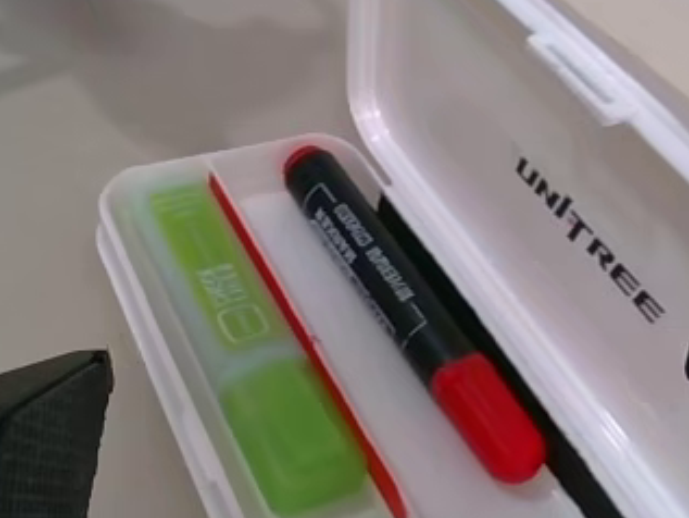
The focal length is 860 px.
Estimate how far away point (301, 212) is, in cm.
28.0
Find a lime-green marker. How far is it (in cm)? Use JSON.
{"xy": [303, 455], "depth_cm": 20.6}
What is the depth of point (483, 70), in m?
0.23
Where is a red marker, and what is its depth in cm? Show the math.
Location: (464, 379)
Edges: (389, 332), (435, 298)
Apparent size = sqrt((435 - 389)^2 + (332 - 298)^2) = 57 px
True size: about 1.6 cm
Distance from the camera = focal length * true size / apparent size = 860 * 1.6 / 57 = 24.1 cm
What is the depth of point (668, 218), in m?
0.18
